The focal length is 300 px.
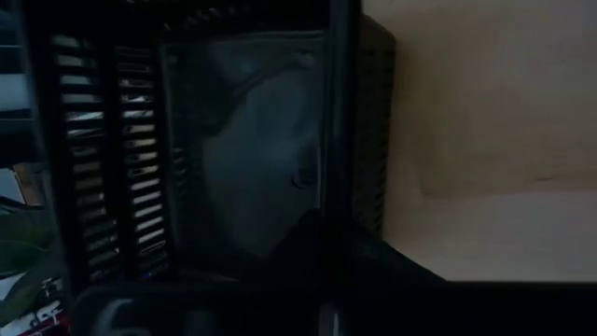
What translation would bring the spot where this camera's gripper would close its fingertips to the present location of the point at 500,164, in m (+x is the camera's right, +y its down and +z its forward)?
(0.076, -0.022, 0.020)

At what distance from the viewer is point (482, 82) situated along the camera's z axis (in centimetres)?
12.6

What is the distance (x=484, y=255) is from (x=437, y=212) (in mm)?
29

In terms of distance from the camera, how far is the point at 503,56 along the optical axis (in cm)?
11.9

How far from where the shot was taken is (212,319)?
34 mm

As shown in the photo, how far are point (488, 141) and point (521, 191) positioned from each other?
0.99 inches

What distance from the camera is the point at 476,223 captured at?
144mm

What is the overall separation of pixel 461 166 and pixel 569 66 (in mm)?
53

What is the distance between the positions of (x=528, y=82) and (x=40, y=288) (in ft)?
1.60

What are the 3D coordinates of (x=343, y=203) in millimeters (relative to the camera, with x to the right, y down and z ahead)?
(13, 10, 94)

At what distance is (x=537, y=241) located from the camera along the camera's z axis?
5.01 inches

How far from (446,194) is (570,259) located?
0.05m

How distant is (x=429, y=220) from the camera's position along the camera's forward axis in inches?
6.31

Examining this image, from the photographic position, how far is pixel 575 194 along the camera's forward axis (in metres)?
0.11

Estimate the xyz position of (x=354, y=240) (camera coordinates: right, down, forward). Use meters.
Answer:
(0.014, 0.018, 0.077)

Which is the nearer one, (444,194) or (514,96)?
(514,96)

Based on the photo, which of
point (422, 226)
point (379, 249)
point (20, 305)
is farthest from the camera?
point (20, 305)

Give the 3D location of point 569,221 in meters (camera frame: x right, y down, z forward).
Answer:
(0.106, 0.020, 0.118)

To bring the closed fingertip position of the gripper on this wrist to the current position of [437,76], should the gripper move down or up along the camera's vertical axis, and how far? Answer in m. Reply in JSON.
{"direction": "up", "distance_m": 0.063}

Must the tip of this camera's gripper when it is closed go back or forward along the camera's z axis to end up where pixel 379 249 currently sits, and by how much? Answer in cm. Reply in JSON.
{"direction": "back", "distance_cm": 3.7}

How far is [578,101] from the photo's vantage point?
0.11 m

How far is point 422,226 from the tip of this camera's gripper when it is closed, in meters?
0.08

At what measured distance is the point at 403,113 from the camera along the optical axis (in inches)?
6.00

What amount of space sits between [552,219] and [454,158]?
0.04 metres

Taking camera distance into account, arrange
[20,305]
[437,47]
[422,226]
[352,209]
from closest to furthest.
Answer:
1. [352,209]
2. [437,47]
3. [422,226]
4. [20,305]

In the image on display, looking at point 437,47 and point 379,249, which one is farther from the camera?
point 437,47

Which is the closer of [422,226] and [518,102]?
[518,102]
